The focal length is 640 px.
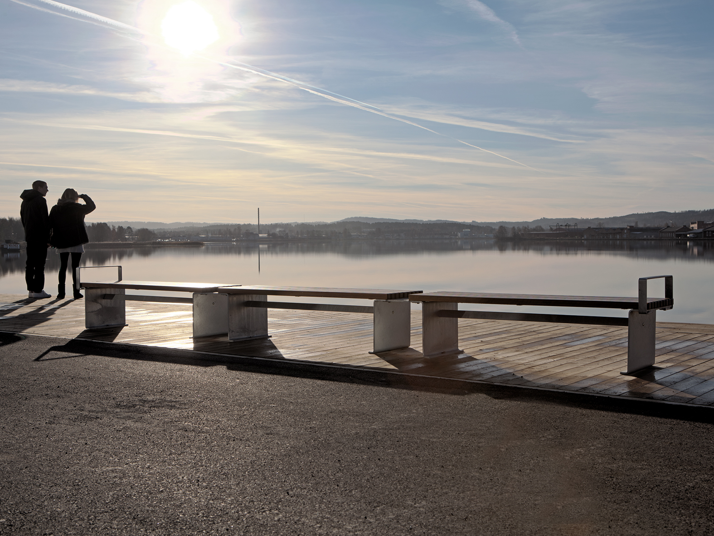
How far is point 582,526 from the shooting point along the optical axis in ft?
7.78

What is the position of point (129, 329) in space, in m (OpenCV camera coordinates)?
(-2.77, 0.75, 7.79)

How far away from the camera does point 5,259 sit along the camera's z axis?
5597cm

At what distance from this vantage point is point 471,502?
2.59 meters

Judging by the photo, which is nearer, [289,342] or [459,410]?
[459,410]

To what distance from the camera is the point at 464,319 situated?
8183 millimetres

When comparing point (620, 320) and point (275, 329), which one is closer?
point (620, 320)

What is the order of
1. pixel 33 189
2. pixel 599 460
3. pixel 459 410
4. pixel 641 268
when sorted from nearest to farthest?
pixel 599 460 < pixel 459 410 < pixel 33 189 < pixel 641 268

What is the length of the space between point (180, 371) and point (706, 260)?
175 ft

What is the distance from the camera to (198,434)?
352 centimetres

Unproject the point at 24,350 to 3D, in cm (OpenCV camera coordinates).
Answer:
(-324, 80, 624)

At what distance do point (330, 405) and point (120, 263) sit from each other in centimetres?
3872

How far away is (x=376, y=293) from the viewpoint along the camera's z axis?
19.4 feet

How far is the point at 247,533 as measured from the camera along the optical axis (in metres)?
2.33

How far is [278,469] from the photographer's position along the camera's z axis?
9.72 feet

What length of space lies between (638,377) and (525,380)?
87 centimetres

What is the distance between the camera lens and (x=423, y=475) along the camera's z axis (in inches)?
113

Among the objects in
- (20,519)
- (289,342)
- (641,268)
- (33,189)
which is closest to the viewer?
(20,519)

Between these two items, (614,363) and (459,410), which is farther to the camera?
(614,363)

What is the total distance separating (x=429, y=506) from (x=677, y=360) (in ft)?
12.7

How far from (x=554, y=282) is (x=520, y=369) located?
25593mm

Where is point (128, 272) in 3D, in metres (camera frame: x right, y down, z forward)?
(-11.39, 0.23, 32.02)

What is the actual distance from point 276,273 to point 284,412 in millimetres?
30040
